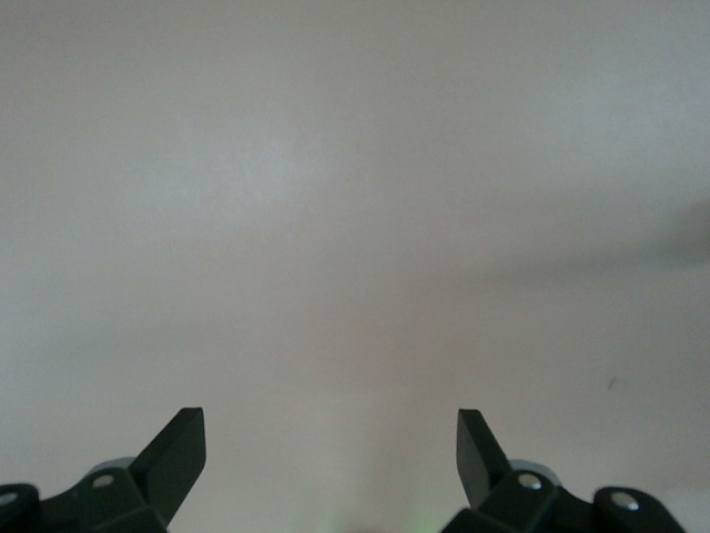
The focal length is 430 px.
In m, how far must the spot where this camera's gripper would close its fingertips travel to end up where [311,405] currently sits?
0.52

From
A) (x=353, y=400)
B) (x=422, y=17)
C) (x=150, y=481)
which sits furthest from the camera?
(x=353, y=400)

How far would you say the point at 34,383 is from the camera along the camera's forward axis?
0.70m

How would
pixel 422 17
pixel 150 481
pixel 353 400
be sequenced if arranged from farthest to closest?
1. pixel 353 400
2. pixel 422 17
3. pixel 150 481

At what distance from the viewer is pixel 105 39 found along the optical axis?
21.82 inches

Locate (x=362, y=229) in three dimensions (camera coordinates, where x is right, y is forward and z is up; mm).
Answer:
(5, 585, 57)

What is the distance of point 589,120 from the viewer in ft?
1.72

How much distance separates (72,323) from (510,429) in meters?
0.69

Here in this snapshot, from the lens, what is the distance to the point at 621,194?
54.1cm

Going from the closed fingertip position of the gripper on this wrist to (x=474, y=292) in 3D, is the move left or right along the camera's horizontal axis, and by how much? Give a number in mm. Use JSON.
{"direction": "right", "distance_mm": 170}

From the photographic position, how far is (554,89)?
1.701ft

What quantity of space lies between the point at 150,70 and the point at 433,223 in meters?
0.42

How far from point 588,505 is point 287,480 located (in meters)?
0.68

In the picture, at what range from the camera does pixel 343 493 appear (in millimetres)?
692

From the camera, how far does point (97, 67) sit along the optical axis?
22.21 inches

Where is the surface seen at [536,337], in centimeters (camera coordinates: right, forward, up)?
(24.8, 59.8, -9.2)

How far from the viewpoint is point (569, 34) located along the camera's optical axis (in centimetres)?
50.3

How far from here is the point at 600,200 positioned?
545 mm

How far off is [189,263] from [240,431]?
0.911ft

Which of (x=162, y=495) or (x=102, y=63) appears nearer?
(x=162, y=495)

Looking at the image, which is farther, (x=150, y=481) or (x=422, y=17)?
(x=422, y=17)

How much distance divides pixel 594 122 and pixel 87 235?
2.316 ft

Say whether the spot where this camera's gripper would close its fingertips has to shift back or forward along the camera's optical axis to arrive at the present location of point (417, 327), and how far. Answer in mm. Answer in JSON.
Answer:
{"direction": "forward", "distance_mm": 447}

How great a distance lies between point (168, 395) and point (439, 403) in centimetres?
42.5

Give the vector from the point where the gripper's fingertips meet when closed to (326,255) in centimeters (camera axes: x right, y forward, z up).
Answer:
(-3.4, 43.5, 8.3)

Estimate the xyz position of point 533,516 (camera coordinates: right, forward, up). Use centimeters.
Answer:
(3.8, 9.2, -5.3)

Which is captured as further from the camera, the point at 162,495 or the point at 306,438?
the point at 306,438
